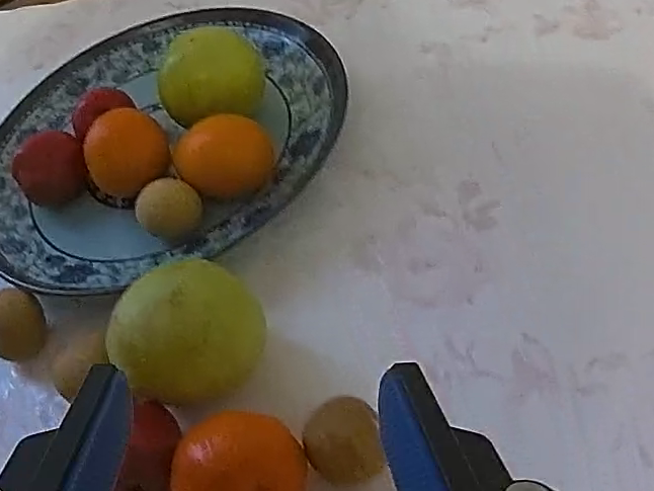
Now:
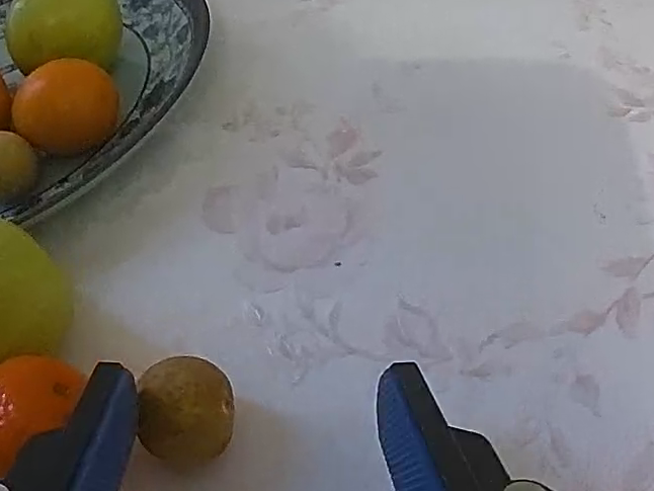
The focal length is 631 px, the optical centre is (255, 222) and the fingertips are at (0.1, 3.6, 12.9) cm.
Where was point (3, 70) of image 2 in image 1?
[145, 111]
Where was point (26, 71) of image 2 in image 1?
[185, 123]
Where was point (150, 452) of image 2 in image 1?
[318, 470]
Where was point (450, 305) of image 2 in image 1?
[560, 336]
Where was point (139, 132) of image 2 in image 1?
[295, 181]
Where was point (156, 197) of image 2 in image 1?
[311, 240]
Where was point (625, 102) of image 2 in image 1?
out of view
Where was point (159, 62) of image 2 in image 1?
[299, 111]
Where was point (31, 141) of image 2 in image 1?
[196, 187]
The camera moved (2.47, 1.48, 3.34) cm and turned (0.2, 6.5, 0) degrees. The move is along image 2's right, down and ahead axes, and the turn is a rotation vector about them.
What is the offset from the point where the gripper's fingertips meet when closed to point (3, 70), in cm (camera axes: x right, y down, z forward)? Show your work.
Match in image 1: (145, 111)
Lens distortion: too large to triangulate
Estimated depth ≈ 25.5 cm
Right of the camera ≈ -11.1 cm
Down from the camera ≈ -6.7 cm
Offset = (right, down, depth) - fingertips = (-11.1, -6.7, 25.5) - (0.1, 3.6, 12.9) = (-11.2, -10.3, 12.6) cm
If I closed now, would that point be between the fingertips? no
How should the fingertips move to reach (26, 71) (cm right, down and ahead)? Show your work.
Match in image 1: (185, 123)
Lens distortion: too large to triangulate
Estimated depth ≈ 21.4 cm
Right of the camera ≈ -8.3 cm
Down from the camera ≈ -5.5 cm
Offset = (right, down, depth) - fingertips = (-8.3, -5.5, 21.4) - (0.1, 3.6, 12.9) = (-8.4, -9.1, 8.5) cm
If I closed now, would that point be between the fingertips? no
